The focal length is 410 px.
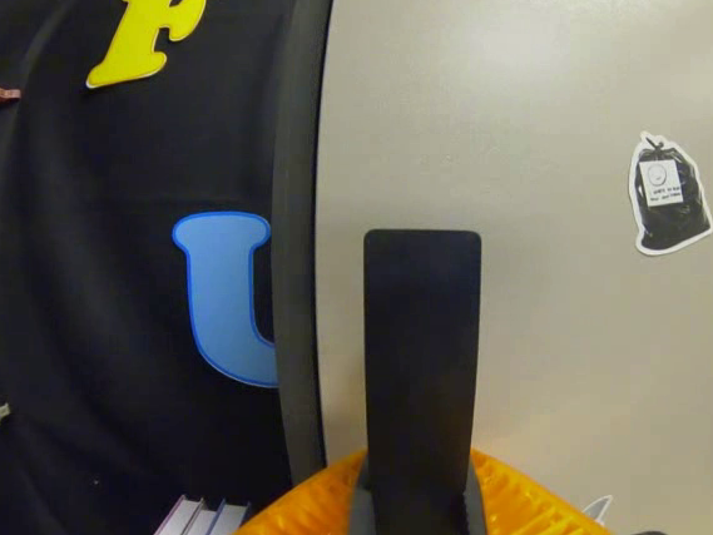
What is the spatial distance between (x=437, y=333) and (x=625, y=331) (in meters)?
0.085

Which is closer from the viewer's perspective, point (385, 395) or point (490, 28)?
point (385, 395)

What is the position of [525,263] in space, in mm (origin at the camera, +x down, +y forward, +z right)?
(-2, 137, 60)

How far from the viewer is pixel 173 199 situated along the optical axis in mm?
617

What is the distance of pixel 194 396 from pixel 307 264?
0.589 meters

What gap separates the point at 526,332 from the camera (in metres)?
0.139

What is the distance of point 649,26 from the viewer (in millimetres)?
120

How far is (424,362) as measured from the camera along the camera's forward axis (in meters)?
0.109

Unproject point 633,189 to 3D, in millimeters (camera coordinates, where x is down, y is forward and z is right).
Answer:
(-36, 128, 104)

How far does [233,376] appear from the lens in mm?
624

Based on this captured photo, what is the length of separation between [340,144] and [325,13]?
7.5 centimetres

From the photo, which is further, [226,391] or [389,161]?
[226,391]

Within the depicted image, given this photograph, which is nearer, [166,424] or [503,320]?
[503,320]

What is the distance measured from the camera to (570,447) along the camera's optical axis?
139 millimetres

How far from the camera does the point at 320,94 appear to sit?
0.151 m

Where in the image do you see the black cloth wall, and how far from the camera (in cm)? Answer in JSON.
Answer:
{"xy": [108, 313], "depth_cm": 60.1}

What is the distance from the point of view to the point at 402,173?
144 mm

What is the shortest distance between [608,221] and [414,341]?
0.299 feet
